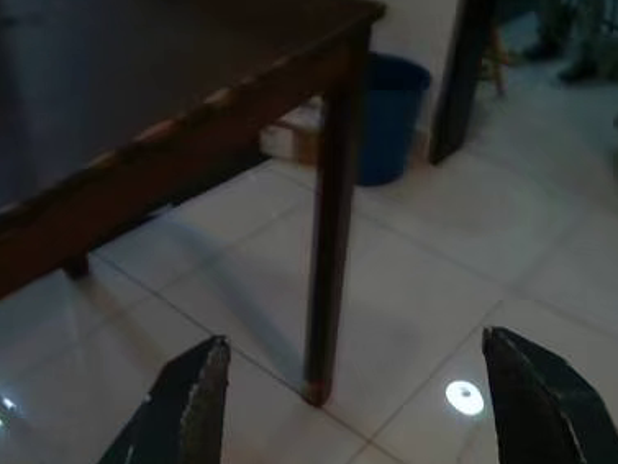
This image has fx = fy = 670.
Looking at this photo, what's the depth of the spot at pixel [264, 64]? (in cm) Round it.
~63 cm

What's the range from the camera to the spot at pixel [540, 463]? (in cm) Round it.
~8 cm

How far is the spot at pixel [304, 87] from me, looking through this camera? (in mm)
~686 mm

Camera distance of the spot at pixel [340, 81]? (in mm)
~758 mm

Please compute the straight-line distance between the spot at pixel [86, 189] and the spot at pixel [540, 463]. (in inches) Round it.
~17 in

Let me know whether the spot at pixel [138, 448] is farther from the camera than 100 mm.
No

